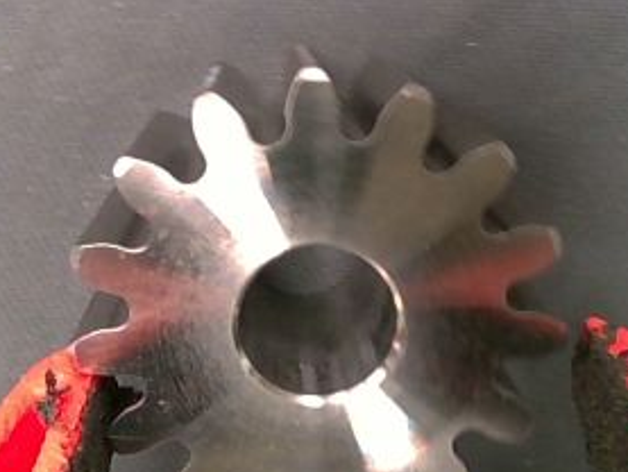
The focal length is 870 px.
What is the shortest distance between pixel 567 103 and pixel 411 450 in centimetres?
5.3

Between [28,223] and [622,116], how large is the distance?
0.265 feet

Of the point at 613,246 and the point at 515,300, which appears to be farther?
the point at 613,246

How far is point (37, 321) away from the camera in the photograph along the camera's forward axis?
12.1 cm

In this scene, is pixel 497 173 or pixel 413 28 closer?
pixel 497 173

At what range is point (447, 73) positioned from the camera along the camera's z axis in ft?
0.372

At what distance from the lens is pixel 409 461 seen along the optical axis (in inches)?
3.52

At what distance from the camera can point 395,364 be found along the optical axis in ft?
0.283

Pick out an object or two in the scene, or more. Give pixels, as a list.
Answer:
- larger gear [320, 309]

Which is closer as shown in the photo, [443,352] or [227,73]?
[443,352]

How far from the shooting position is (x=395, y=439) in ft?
0.290

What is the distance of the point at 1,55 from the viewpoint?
109mm

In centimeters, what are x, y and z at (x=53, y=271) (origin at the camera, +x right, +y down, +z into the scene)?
(-3.6, 0.5, 11.9)

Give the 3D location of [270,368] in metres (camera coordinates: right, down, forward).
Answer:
(-0.004, 0.013, 0.088)

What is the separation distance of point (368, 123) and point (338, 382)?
27mm

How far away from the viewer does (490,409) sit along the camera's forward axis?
8.9cm

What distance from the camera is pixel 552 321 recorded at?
8.8cm
